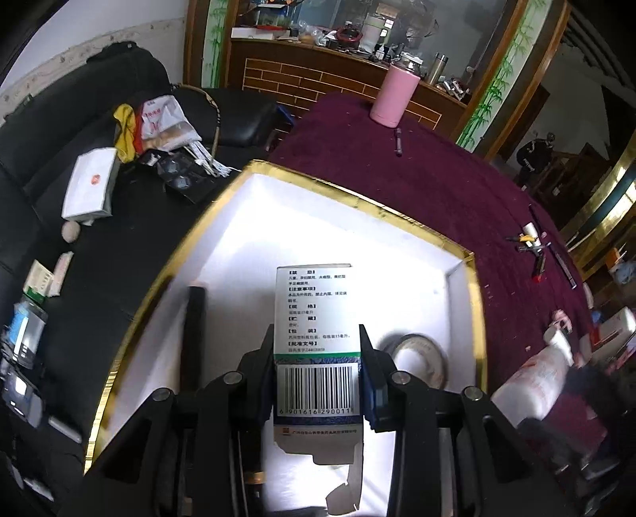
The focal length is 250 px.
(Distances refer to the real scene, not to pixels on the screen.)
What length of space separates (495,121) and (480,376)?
1.476m

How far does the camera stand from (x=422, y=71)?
2.713ft

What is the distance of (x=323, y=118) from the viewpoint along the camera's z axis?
386 mm

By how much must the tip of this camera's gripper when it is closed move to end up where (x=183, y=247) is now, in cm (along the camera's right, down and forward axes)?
(-8.1, -4.7, 0.2)

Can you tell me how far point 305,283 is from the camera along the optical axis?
0.104 m

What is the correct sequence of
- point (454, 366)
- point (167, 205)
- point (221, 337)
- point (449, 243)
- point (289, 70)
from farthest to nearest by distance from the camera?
point (289, 70) → point (167, 205) → point (449, 243) → point (454, 366) → point (221, 337)

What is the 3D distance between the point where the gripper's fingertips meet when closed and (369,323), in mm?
69

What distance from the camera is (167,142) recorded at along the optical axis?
2.304ft

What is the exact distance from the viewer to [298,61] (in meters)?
0.804

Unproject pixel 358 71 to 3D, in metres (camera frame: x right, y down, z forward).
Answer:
(0.180, -0.854, 0.803)

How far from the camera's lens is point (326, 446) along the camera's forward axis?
7.8 centimetres

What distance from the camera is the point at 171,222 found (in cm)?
58.9

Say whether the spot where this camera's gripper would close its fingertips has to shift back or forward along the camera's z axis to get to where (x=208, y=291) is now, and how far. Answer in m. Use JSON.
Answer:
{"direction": "forward", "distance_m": 0.029}

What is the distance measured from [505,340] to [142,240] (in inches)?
30.86

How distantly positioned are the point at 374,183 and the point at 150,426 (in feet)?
1.064

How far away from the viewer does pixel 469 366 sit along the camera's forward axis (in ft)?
0.520

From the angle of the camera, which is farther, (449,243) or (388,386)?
(449,243)

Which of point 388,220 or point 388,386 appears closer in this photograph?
point 388,386

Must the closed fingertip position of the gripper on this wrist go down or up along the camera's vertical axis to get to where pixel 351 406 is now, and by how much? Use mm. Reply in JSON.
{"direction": "down", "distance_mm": 18}

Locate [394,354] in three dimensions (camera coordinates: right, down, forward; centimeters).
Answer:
(5.5, 6.2, 15.8)

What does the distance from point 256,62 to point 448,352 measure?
1.307 metres

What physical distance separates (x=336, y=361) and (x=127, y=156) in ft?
3.290

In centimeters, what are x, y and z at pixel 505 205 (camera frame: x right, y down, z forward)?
(44.7, -14.7, 43.7)

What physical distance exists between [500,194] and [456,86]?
815 millimetres

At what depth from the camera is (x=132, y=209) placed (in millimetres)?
575

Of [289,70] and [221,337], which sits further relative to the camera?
[289,70]

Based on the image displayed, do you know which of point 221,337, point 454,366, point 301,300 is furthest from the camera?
point 454,366
